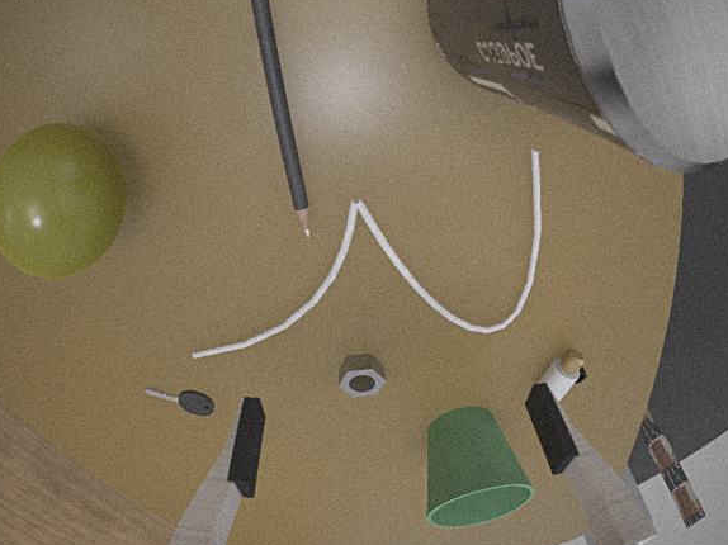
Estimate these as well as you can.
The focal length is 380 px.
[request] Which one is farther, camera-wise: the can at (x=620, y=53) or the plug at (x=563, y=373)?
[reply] Seen from the camera, of the can at (x=620, y=53) and the plug at (x=563, y=373) the further one is the plug.
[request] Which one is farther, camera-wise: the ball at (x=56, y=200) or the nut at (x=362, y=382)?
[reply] Seen from the camera, of the ball at (x=56, y=200) and the nut at (x=362, y=382) the further one is the nut.
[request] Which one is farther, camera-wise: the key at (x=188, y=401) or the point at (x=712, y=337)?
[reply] Seen from the camera, of the key at (x=188, y=401) and the point at (x=712, y=337) the further one is the point at (x=712, y=337).
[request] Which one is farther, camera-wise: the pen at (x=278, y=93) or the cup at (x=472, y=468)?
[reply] Seen from the camera, of the pen at (x=278, y=93) and the cup at (x=472, y=468) the further one is the cup.
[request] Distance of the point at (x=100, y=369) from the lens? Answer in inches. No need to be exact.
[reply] Looking through the camera, the point at (x=100, y=369) is about 9 in away.
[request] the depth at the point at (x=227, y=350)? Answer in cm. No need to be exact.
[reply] From the viewpoint of this photo, the point at (x=227, y=350) is 22 cm away.
